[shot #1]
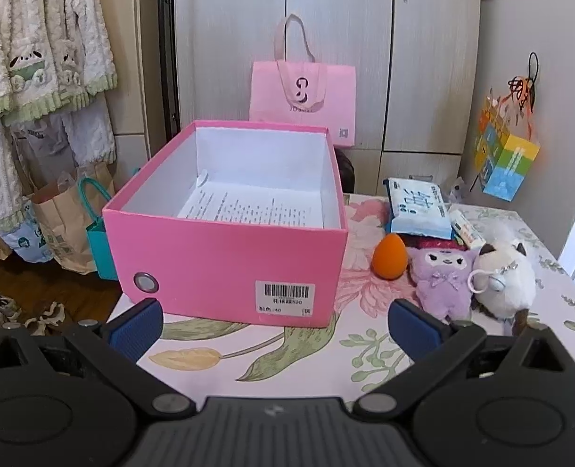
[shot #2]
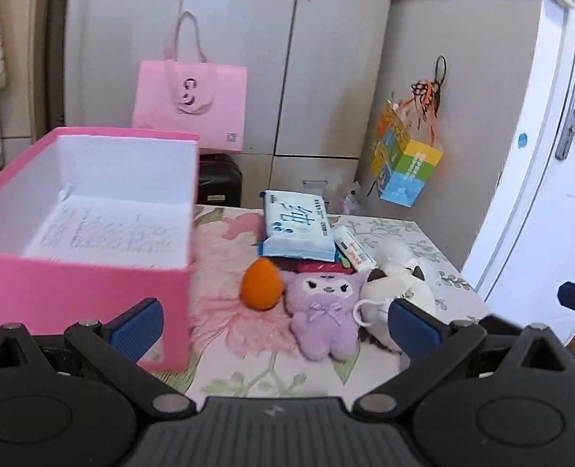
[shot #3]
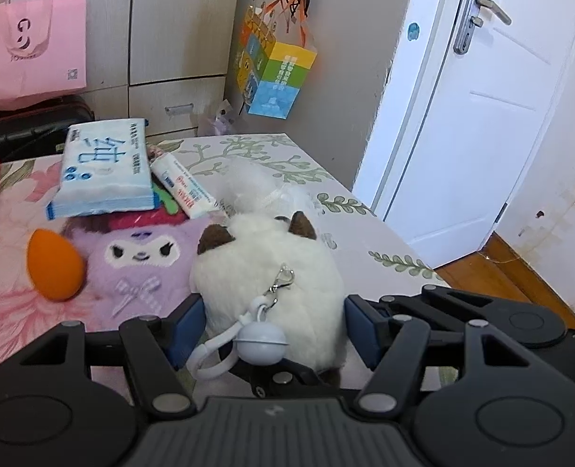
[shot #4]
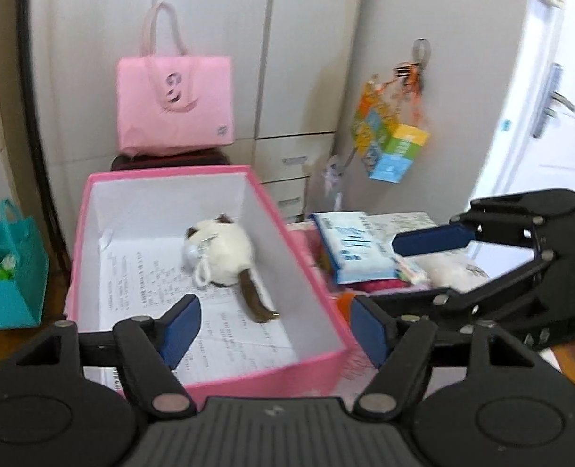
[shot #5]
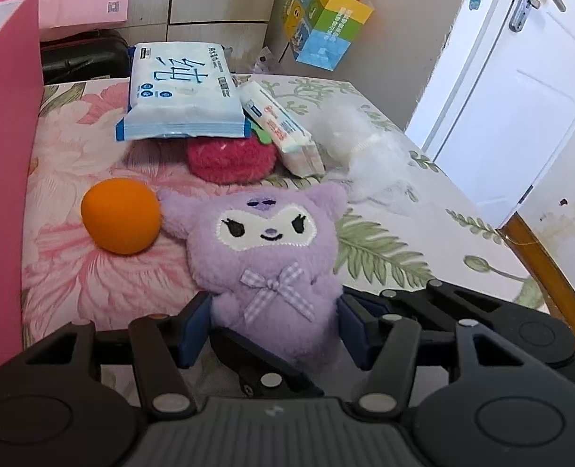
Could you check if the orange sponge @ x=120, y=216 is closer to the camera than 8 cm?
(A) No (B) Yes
(A)
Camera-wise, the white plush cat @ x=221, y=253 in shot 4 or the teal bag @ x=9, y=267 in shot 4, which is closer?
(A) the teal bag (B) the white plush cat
(B)
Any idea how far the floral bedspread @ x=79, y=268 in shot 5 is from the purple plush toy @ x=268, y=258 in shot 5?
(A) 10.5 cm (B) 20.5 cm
(A)
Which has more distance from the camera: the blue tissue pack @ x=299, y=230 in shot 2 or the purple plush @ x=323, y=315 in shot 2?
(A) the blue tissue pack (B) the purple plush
(A)
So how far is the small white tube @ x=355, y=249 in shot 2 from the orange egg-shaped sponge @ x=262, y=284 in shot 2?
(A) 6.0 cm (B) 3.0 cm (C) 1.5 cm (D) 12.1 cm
(D)
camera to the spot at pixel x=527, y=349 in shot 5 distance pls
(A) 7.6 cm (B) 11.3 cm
(B)
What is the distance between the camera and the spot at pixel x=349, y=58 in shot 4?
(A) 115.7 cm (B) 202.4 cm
(A)
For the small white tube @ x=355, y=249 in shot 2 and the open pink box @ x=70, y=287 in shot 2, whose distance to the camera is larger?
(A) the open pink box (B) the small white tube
(B)
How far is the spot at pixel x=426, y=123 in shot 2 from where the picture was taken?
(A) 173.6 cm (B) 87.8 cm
(B)
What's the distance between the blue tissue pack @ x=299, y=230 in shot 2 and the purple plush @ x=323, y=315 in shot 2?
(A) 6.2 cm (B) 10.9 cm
(B)
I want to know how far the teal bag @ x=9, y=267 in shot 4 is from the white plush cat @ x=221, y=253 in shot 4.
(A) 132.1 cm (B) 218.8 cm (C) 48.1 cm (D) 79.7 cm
(D)
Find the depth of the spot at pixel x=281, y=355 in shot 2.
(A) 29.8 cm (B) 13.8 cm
(A)
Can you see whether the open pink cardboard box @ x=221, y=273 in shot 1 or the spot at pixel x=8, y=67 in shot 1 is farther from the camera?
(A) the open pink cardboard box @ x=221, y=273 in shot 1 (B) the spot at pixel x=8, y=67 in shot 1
(B)
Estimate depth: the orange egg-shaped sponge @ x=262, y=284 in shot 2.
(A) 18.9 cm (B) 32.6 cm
(B)
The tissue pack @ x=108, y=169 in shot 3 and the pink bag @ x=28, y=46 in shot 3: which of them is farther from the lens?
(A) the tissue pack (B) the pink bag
(B)
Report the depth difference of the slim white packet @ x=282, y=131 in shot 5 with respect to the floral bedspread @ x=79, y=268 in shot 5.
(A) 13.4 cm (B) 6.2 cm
(B)
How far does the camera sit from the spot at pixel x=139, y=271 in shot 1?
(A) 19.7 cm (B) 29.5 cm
(B)
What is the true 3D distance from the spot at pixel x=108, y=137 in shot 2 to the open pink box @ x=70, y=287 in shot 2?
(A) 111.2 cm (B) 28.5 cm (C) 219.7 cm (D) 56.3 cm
(B)
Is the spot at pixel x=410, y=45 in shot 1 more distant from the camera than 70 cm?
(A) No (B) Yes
(B)
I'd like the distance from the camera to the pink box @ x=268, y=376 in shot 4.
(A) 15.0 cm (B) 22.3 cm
(B)
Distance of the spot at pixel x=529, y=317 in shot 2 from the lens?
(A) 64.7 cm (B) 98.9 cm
(B)
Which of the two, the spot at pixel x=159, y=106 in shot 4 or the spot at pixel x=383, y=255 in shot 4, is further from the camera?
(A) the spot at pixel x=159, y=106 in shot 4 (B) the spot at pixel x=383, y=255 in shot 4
(A)
